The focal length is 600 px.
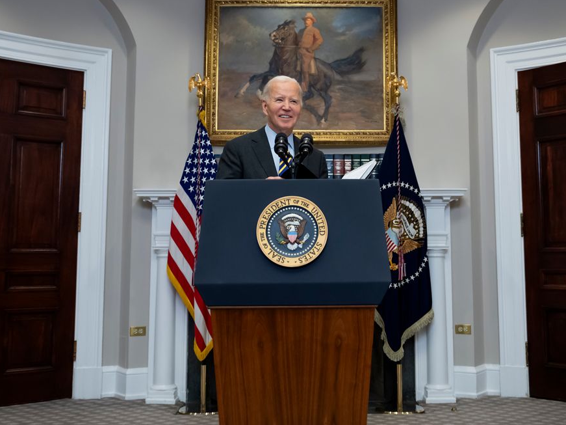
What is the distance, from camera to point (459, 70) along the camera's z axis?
16.2 feet

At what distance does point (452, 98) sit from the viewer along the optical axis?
4.94 meters

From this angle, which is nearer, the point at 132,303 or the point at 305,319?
the point at 305,319

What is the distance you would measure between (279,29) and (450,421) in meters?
3.30

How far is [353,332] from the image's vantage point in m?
2.11

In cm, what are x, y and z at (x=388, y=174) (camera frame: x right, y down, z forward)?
(80, -29, 456)

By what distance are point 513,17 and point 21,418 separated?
492 centimetres

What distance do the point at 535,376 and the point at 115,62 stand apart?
4300 millimetres

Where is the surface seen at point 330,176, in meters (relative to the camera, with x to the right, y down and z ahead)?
(0.36, -0.27, 4.48)

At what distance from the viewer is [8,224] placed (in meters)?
4.70

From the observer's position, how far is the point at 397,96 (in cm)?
482

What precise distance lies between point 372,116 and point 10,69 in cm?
291

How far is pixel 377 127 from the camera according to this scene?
4.96 m

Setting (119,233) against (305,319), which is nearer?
(305,319)

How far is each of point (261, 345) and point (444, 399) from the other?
9.45 feet

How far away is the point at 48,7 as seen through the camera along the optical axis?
499 centimetres

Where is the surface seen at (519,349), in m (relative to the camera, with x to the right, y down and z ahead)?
(1.92, 1.11, 4.82)

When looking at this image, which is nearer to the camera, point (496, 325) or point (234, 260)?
point (234, 260)

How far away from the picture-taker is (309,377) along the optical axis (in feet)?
6.91

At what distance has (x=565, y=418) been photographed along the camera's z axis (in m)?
4.02

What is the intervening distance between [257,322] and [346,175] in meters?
0.81
